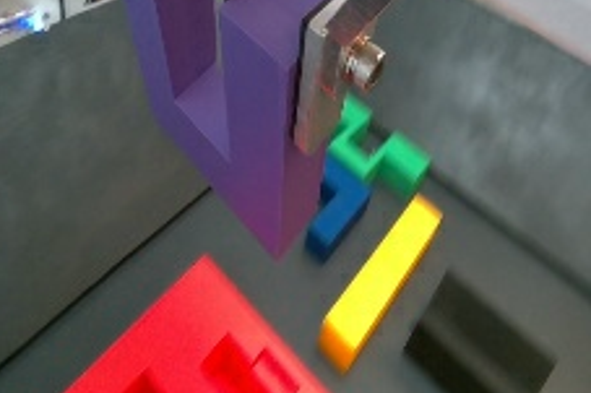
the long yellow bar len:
0.206 m
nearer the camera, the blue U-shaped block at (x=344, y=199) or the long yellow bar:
the long yellow bar
